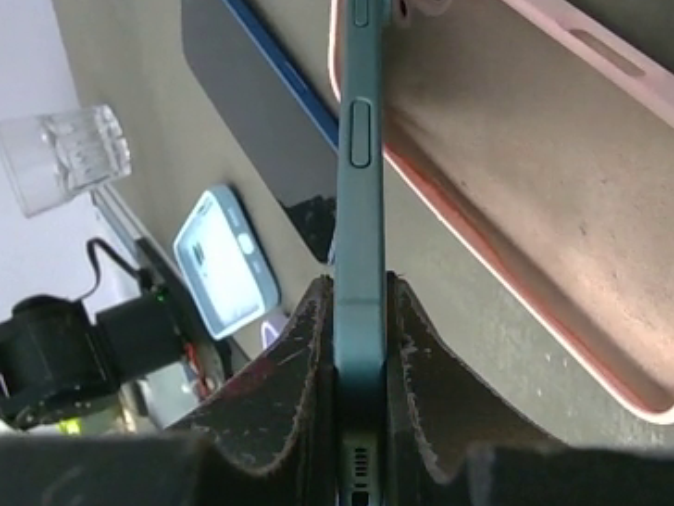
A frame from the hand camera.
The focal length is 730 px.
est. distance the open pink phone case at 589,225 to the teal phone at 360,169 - 80 millimetres.
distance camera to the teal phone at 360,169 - 122 millimetres.
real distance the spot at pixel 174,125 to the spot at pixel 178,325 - 193 millimetres.
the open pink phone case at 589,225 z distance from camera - 176 millimetres.
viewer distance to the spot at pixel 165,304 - 604 millimetres.
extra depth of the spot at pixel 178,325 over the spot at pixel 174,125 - 130 millimetres.
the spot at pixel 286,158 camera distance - 308 millimetres.
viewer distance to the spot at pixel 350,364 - 100 millimetres.
